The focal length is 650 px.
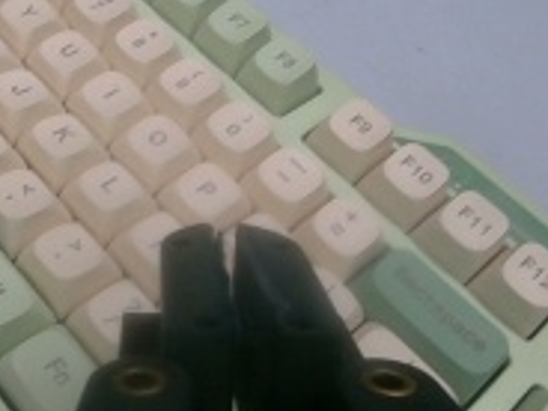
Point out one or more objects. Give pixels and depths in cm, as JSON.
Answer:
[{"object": "keyboard", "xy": [34, 69], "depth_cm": 17.2}]

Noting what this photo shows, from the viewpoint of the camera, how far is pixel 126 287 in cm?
13.5

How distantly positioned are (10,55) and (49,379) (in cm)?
9.3

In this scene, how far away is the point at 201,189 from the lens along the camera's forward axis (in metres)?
0.157

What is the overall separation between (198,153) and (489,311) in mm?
81

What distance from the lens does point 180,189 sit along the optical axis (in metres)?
0.155

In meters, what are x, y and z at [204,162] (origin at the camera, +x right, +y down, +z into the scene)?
(-0.018, -0.011, 0.161)

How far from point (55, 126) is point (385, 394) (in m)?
0.115

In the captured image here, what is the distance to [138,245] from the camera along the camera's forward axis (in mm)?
142

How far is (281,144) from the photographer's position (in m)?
0.176

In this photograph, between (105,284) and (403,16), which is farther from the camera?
(403,16)

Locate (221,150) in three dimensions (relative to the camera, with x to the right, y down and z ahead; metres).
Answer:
(-0.014, -0.014, 0.166)

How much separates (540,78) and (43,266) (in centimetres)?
23.5

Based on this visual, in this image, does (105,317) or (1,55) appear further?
(1,55)

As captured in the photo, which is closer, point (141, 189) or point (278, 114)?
point (141, 189)

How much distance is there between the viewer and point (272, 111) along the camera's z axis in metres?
0.183

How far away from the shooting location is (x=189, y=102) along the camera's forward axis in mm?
170

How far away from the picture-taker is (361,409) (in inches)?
2.70
